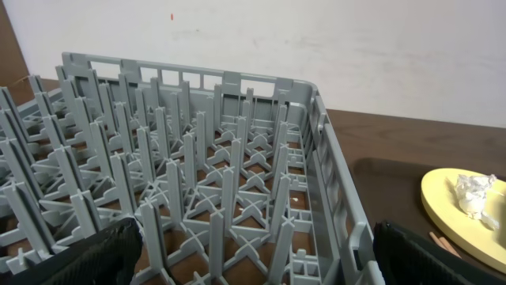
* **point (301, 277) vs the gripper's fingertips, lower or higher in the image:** lower
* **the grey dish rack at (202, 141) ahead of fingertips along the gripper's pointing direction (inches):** 9.7
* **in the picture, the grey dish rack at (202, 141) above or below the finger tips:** above
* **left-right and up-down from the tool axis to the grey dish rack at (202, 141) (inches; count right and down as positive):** -2.8, 3.2
